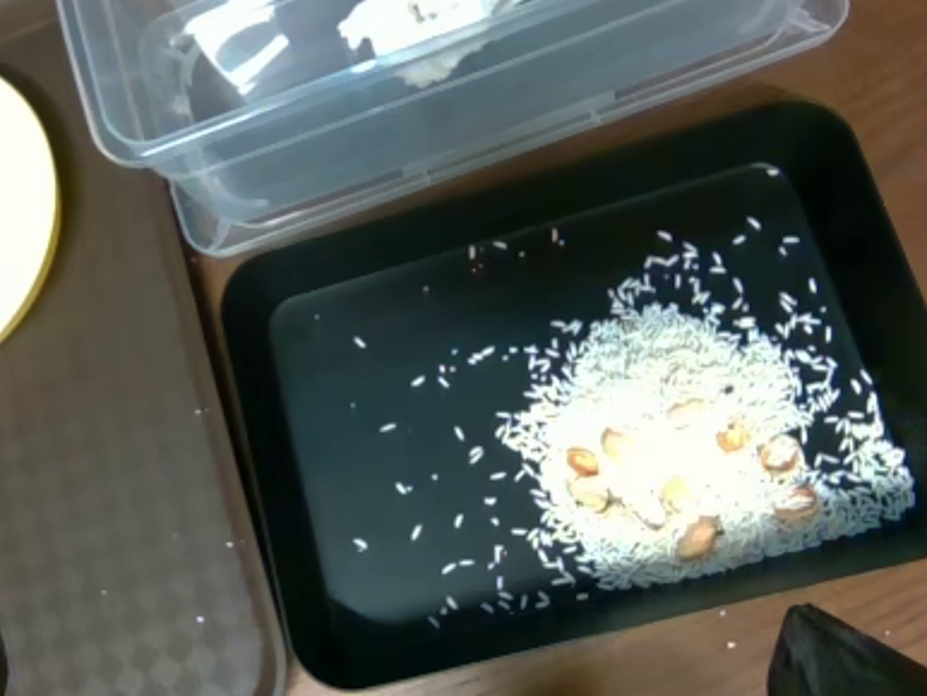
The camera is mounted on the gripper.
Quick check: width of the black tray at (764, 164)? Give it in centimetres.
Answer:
19.4
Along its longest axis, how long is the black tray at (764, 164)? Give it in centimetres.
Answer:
28.2
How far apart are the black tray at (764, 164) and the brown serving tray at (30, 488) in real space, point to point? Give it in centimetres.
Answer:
37.1
